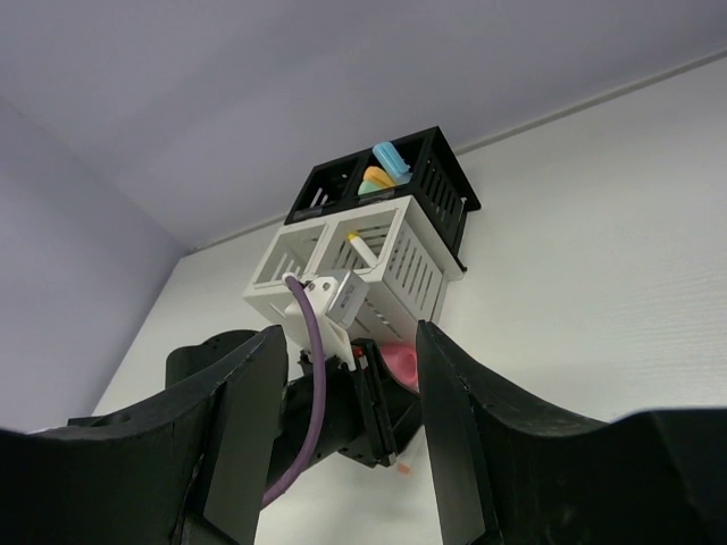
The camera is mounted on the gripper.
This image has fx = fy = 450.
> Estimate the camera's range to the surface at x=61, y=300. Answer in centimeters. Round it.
Around 81 cm.
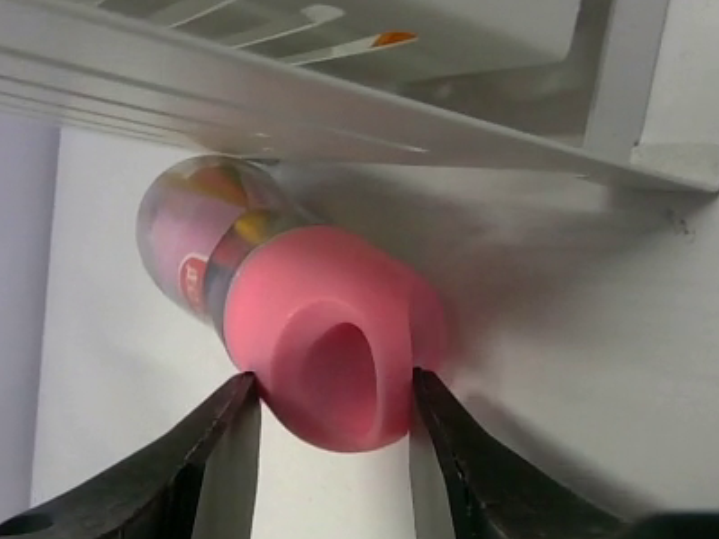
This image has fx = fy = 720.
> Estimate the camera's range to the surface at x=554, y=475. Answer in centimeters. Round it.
Around 13 cm.
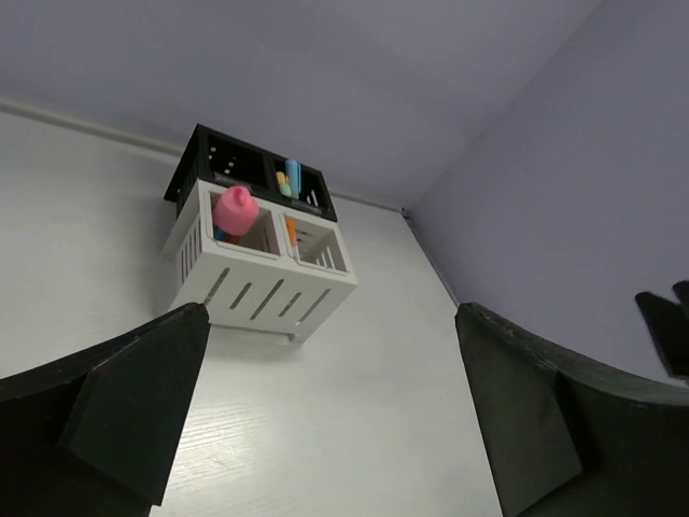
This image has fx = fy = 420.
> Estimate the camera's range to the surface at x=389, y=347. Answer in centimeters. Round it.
Around 66 cm.
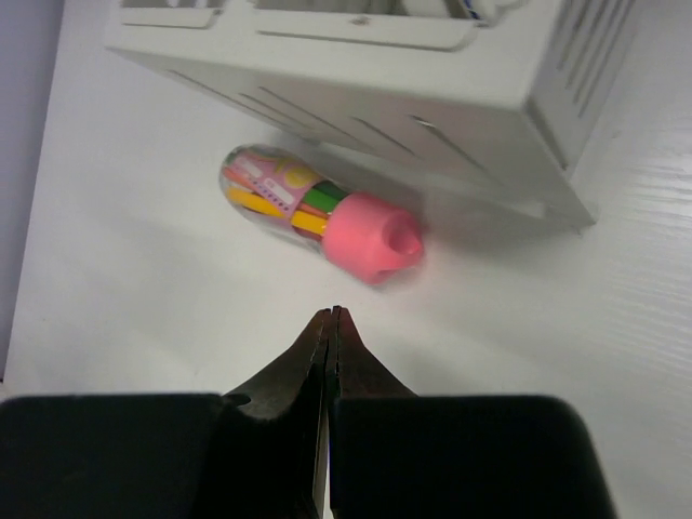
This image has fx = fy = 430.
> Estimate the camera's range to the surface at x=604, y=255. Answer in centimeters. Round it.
Around 18 cm.
